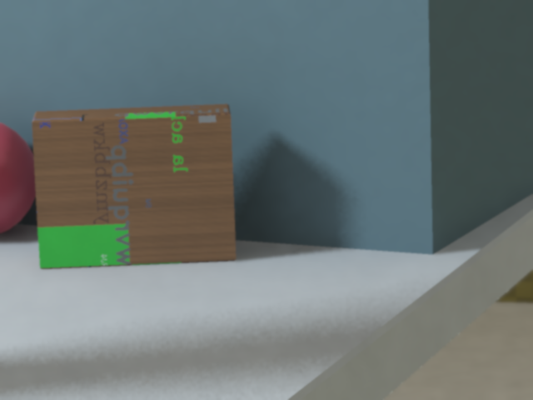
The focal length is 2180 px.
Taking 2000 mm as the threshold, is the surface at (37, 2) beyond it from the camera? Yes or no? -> No.
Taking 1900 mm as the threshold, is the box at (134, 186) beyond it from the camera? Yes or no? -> No.
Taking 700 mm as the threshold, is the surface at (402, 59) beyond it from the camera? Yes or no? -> Yes.
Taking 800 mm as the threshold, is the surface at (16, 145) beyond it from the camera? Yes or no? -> Yes.
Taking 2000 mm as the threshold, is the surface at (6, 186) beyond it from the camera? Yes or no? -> No.
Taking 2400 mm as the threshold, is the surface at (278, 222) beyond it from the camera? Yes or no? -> No.
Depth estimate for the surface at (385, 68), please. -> Approximately 969 mm.
